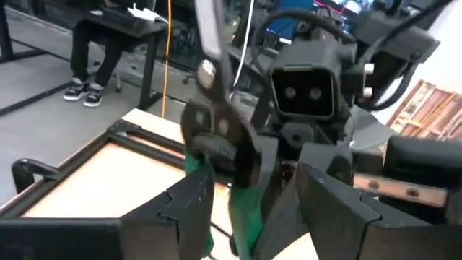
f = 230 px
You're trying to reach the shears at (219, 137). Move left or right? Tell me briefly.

To grasp the shears at (219, 137), the jaws have to slide left.

